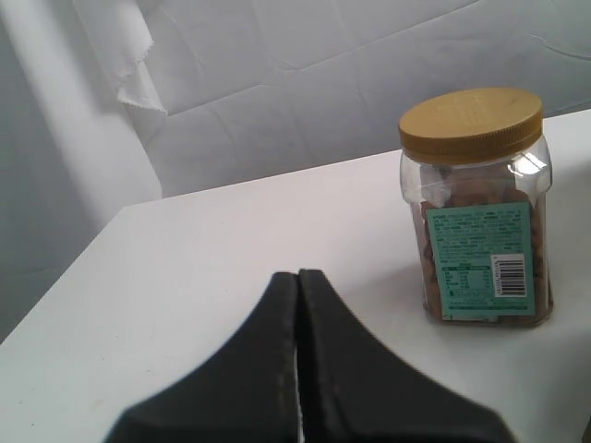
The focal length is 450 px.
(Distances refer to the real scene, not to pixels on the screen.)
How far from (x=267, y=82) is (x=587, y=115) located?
0.460 m

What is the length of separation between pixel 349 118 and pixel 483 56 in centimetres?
22.7

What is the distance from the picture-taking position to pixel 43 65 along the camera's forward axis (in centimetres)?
68.7

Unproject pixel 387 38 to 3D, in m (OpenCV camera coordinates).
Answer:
(0.146, -0.254, 0.714)

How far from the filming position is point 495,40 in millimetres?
703

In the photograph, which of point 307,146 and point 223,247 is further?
point 307,146

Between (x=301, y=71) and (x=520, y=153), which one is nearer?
(x=520, y=153)

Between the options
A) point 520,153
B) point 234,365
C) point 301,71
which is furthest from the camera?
point 301,71

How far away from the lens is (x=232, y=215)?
0.611m

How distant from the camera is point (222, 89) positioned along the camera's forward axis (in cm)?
77.3

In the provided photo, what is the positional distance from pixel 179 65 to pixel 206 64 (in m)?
0.045

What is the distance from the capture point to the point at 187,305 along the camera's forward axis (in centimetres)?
46.7

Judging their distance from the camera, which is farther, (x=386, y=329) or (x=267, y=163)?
(x=267, y=163)

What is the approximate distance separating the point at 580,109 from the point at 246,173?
0.571 meters

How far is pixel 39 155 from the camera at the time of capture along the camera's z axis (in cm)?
76.7

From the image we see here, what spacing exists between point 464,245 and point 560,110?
1.896 feet

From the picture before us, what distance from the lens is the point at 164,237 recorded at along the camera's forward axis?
2.004 ft

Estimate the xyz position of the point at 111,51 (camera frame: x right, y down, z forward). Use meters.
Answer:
(-0.277, -0.228, 0.696)

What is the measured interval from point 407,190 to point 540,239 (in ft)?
0.288

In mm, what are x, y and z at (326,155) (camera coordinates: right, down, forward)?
(59, -83, 825)

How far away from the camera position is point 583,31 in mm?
688

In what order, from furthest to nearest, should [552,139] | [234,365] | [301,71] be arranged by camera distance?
[301,71], [552,139], [234,365]

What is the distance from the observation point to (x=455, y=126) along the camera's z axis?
0.886ft
